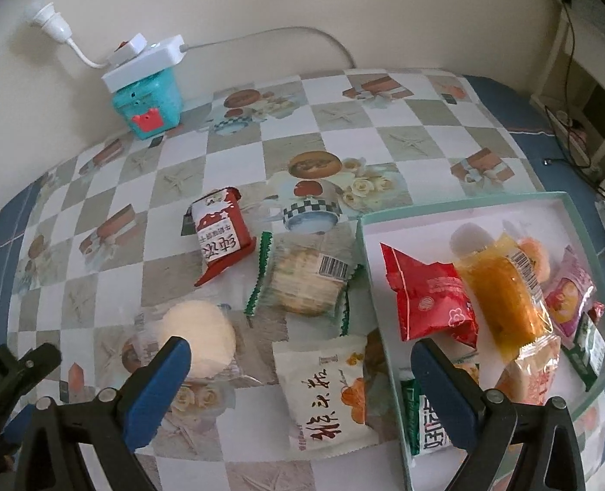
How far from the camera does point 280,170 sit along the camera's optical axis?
0.261 meters

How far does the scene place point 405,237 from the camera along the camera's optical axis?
21.6cm

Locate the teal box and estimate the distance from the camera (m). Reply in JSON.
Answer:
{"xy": [148, 108], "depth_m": 0.273}

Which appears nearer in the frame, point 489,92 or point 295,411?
point 295,411

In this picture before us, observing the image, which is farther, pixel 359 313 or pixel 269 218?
pixel 269 218

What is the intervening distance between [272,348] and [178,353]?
0.108m

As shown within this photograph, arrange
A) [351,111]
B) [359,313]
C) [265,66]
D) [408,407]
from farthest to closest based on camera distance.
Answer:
[265,66] > [351,111] > [359,313] > [408,407]

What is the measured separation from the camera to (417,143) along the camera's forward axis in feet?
0.889

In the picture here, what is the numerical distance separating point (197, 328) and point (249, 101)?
30.7 centimetres

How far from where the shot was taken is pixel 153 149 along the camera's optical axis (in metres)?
0.305

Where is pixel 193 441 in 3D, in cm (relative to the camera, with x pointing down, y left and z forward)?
(15.2, 8.6, 15.3)

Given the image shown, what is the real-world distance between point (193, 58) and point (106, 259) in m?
0.299

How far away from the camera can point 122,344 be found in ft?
0.627

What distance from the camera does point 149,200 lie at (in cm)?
26.1

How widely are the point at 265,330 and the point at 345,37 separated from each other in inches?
16.14

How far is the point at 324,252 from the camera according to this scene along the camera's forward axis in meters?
0.218

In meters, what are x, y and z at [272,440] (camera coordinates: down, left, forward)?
(0.141, 0.021, 0.154)

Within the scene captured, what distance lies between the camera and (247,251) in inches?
8.13
